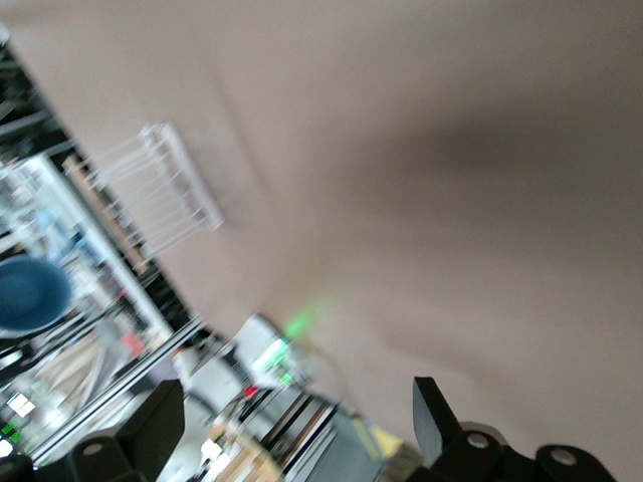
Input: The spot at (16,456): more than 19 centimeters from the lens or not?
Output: Nope.
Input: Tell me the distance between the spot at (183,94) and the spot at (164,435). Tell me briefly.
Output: Estimated: 62.4 centimeters.
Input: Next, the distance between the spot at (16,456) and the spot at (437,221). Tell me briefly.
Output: roughly 39.0 centimeters
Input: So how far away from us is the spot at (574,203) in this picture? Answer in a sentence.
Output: It's roughly 31.3 centimeters from the lens.
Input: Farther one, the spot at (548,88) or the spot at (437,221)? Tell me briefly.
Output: Farther: the spot at (437,221)
